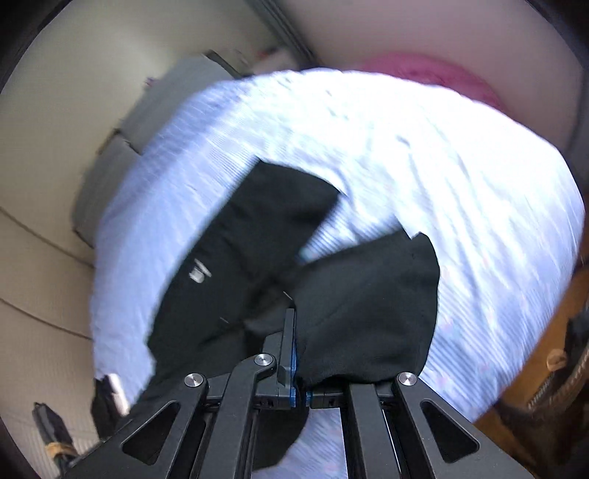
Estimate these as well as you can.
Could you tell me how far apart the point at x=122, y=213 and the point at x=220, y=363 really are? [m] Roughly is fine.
1.27 m
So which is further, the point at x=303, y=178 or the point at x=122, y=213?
the point at x=122, y=213
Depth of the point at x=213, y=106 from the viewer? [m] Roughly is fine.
1.02 m
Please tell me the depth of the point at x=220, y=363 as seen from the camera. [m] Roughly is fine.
0.34 m
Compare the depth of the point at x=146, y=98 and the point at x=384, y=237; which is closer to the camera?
the point at x=384, y=237
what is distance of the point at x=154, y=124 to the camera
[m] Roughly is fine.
1.20 m
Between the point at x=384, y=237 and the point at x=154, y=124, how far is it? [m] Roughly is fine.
1.74 m
